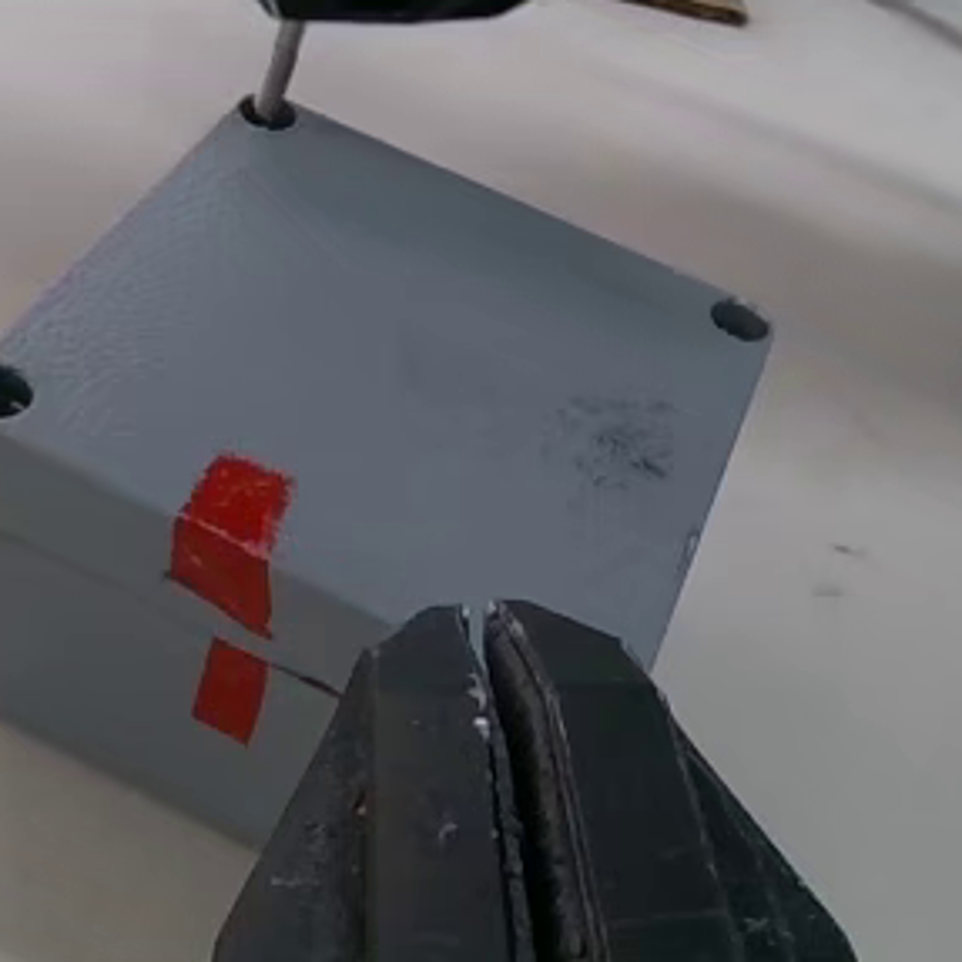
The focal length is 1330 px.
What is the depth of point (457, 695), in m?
0.08
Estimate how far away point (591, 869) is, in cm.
6.5
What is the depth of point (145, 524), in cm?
13.1
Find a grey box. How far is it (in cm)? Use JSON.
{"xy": [491, 400], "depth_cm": 14.8}
